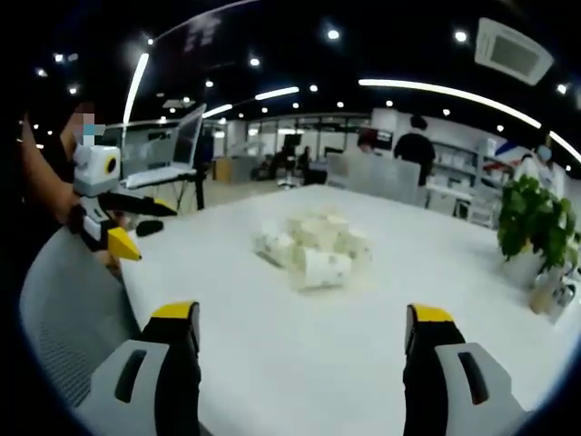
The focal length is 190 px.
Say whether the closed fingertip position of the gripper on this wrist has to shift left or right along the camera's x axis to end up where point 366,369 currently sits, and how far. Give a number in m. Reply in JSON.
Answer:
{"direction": "right", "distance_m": 0.068}

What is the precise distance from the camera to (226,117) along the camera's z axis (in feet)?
16.983

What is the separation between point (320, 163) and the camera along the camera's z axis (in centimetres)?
483.3

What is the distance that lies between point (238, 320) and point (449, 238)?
0.721 meters

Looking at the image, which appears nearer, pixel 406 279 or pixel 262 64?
pixel 406 279

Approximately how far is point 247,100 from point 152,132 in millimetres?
3109

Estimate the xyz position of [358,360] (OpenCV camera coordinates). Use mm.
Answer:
(71, 170, 181)

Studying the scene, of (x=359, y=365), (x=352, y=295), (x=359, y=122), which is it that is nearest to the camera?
(x=359, y=365)

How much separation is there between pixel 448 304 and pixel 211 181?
20.045 ft

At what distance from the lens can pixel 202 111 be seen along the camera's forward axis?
1.743 feet

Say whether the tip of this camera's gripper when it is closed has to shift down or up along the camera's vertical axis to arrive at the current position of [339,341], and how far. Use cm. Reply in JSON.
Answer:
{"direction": "down", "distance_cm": 10.2}

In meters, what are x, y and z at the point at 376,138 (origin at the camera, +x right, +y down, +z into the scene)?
(1.215, -1.302, 2.685)

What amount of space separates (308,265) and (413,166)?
40.80 inches

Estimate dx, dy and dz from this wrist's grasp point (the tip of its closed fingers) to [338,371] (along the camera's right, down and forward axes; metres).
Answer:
(0.033, 0.118, 0.039)

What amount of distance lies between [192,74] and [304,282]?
451.6 centimetres

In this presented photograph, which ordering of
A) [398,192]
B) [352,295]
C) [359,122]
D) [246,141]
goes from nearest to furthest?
[352,295] < [398,192] < [359,122] < [246,141]

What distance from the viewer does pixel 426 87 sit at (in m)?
2.283

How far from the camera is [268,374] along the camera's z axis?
0.160 meters

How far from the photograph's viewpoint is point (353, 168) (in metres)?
1.217

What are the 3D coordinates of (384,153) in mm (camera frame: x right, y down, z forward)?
(1384, -1088, 2794)

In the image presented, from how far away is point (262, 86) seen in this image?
386.8 cm

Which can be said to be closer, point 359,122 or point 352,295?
point 352,295

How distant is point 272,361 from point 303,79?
4660mm

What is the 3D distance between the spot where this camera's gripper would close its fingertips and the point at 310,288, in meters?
0.199

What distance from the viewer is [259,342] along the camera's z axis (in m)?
0.203

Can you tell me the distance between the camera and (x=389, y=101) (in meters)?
3.698

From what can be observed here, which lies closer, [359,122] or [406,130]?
[406,130]
